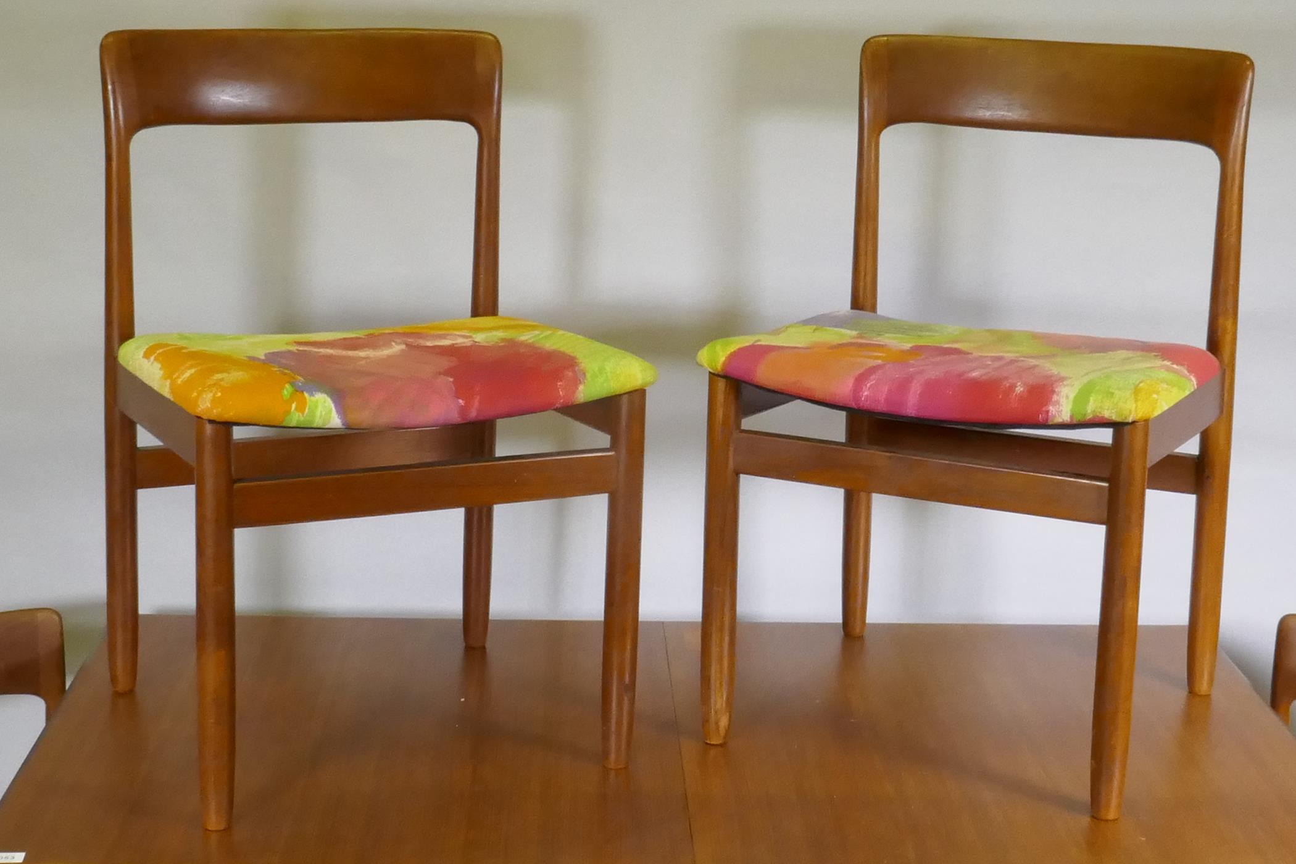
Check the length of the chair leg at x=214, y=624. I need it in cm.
41.3 centimeters, roughly.
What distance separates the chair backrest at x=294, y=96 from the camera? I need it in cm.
Depth: 257.7 centimeters.
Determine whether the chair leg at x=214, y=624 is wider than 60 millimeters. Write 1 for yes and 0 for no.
0
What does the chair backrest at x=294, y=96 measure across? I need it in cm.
Just about 47.0 centimeters.
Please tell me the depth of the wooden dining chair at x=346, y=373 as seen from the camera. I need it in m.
Estimated at 2.244 meters.
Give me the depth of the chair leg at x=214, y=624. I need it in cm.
220.2 centimeters, roughly.
